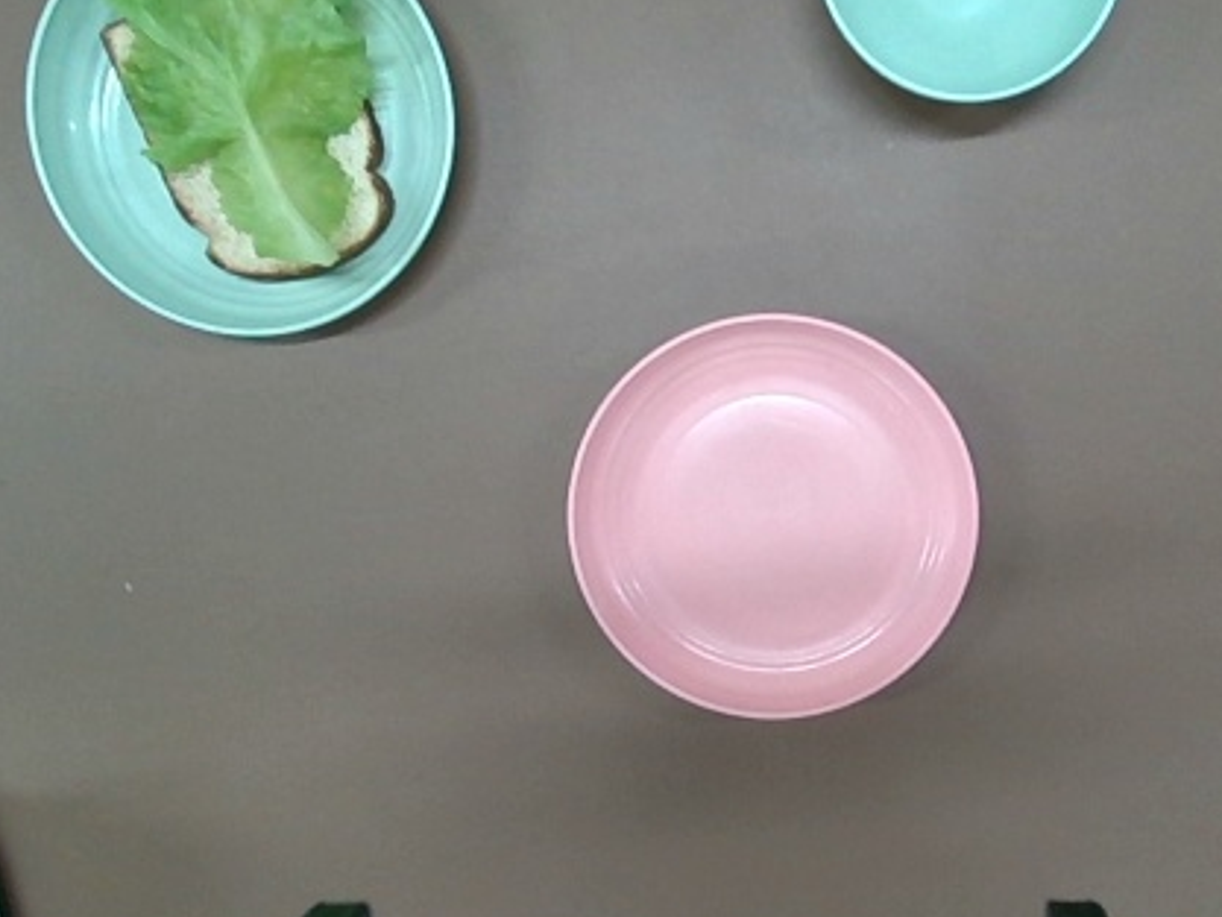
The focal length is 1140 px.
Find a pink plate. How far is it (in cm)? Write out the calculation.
Position in the image: (769, 514)
Edge pixels: (569, 515), (977, 515)
Apparent size = 977 - 569 = 408 px
Physical size: about 19.7 cm
Distance = focal length * physical size / apparent size = 1140 * 19.7 / 408 = 55.0 cm
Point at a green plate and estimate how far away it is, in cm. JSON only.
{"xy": [106, 191], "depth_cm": 54.3}
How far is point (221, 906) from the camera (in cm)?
60.2
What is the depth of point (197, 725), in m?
0.589
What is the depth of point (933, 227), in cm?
55.4
